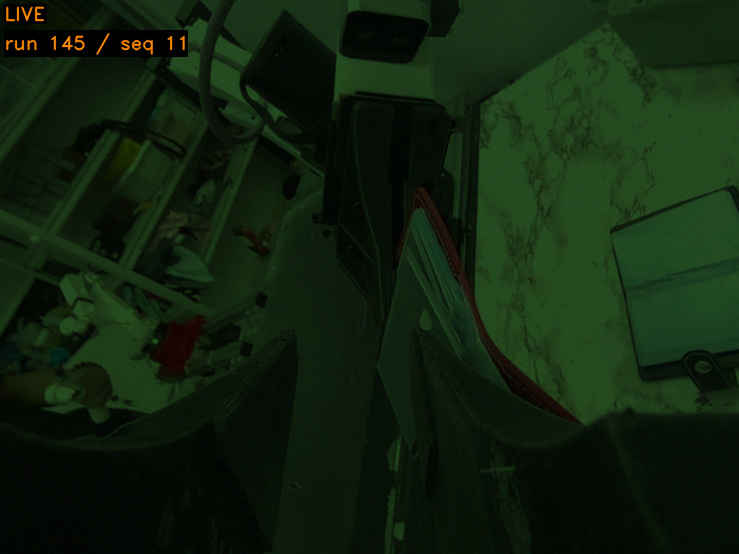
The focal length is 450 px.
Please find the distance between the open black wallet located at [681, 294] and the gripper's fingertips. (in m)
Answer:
0.338
